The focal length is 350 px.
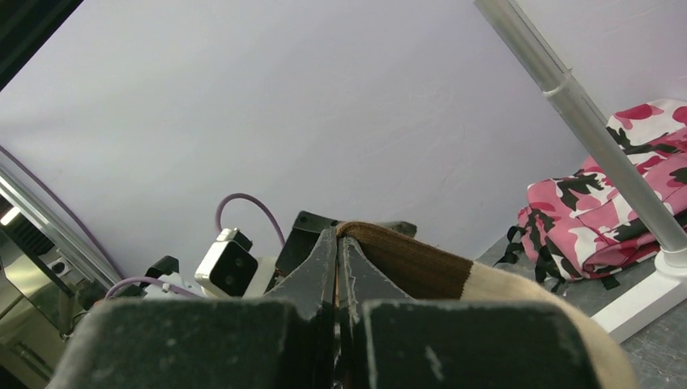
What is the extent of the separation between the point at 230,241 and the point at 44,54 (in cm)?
74.6

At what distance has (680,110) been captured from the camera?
0.538 metres

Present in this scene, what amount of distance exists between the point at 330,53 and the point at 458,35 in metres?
0.268

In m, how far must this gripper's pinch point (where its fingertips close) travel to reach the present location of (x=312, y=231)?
0.172

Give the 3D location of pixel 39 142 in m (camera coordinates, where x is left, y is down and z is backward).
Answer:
(0.655, -0.116, -0.751)

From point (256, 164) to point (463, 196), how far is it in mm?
460

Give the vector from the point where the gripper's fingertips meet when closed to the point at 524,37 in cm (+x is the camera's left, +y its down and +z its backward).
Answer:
(-17.1, -16.3, -17.2)

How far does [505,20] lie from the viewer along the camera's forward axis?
1.050 ft

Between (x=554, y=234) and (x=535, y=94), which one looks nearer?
(x=554, y=234)

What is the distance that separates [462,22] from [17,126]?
970mm

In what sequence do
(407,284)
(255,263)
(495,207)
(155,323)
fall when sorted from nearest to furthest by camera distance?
(155,323)
(407,284)
(255,263)
(495,207)

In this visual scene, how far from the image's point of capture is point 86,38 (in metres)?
0.717

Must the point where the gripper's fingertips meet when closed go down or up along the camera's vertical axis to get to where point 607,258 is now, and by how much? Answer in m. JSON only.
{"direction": "down", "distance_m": 0.061}

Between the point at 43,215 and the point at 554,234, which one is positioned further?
the point at 43,215

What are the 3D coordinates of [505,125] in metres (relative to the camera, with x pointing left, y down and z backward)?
(-0.353, -0.152, -0.750)

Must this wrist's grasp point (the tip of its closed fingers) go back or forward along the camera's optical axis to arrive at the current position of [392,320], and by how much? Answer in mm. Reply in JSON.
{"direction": "back", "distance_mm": 117}

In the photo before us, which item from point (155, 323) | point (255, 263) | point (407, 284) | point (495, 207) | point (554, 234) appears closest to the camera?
point (155, 323)

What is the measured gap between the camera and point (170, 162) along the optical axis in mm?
758

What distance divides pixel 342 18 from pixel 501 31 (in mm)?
465

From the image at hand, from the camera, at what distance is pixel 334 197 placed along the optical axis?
771 mm

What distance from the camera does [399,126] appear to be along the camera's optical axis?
74.9 centimetres

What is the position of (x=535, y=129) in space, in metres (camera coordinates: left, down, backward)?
(-0.418, -0.144, -0.752)

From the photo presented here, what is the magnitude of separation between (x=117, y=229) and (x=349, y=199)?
1.723 feet

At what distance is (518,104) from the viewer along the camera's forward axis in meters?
0.743

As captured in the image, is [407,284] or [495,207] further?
[495,207]

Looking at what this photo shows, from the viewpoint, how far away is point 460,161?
2.498 feet

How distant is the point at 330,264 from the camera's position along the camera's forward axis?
10.1 cm
